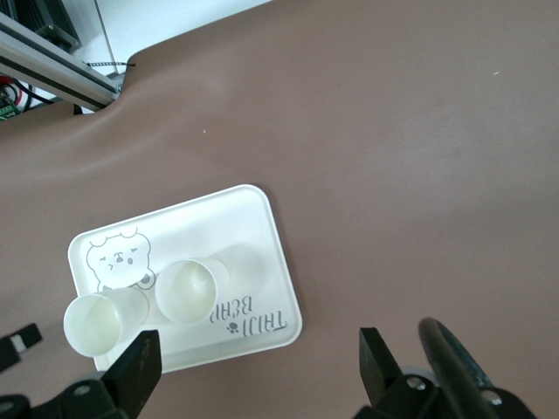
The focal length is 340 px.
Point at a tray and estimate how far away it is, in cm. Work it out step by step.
Pixel: (228, 226)
Opposite edges: (162, 210), (205, 362)
Span in the image = √((205 − 162)² + (362 − 210)²) = 158 px
True span ≈ 22.2 cm
Depth = focal length × true span / span in the image = 340 × 22.2 / 158 = 47.8 cm
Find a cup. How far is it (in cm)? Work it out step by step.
Pixel: (101, 320)
Opposite edges: (64, 330), (147, 315)
Span in the image = √((147 − 64)² + (330 − 315)²) = 84 px
True span ≈ 10.1 cm
Depth = focal length × true span / span in the image = 340 × 10.1 / 84 = 40.9 cm
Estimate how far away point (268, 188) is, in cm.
45.9
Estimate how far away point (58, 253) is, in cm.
50.2
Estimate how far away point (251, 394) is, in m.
0.462
